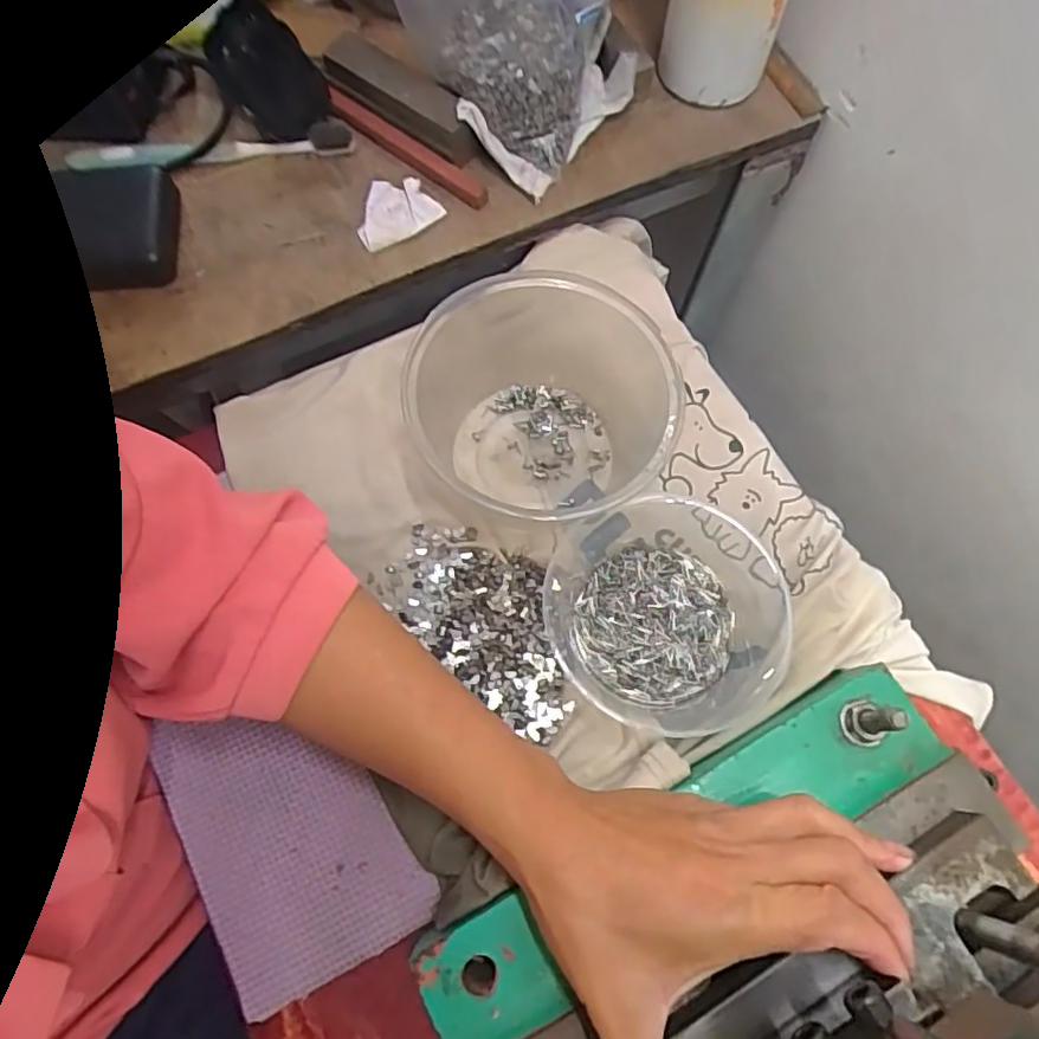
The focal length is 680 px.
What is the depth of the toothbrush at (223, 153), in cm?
44.2
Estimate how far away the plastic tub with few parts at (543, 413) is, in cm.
39.5
